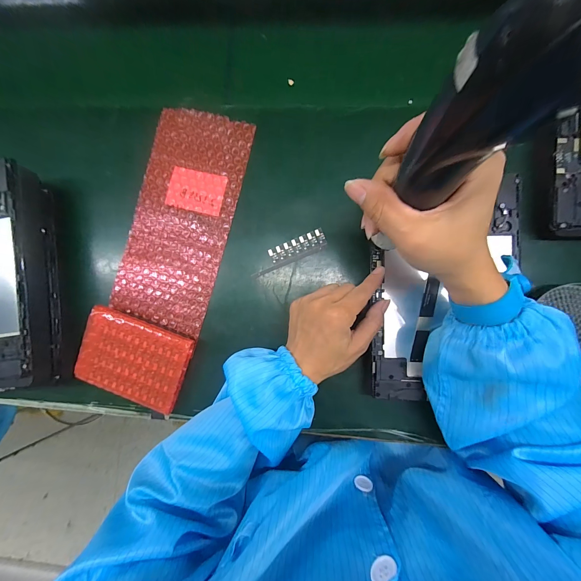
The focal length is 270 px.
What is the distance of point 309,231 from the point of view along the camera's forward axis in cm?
32.4

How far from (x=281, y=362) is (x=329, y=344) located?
0.055m

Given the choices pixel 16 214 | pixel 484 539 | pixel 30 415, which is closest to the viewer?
pixel 484 539

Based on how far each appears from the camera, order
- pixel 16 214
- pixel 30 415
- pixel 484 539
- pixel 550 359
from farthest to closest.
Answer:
1. pixel 30 415
2. pixel 16 214
3. pixel 484 539
4. pixel 550 359

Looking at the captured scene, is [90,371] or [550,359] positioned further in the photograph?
[90,371]

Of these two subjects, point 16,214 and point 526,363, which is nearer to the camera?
point 526,363

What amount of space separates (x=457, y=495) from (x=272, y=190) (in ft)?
1.197

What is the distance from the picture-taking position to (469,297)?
0.199 meters

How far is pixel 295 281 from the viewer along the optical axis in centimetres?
32.5

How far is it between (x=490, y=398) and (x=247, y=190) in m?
0.322

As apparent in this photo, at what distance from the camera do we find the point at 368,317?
0.275 m

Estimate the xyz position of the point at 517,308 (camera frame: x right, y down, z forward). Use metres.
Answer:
(0.168, 0.013, 0.201)

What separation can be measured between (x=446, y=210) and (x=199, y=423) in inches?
11.73

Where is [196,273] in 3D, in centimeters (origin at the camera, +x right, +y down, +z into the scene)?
(-11.5, -2.1, 33.1)

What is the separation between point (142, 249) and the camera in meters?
0.335

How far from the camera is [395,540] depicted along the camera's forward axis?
0.208m

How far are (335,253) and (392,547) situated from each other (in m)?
0.265

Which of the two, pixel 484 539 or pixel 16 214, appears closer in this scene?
pixel 484 539

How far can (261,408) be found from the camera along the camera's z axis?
0.250 metres

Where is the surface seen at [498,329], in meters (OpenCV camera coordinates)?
(0.152, 0.028, 0.199)

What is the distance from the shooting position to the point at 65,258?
33.3 cm

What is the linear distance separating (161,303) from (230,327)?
0.088 meters

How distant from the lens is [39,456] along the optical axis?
1.007 m
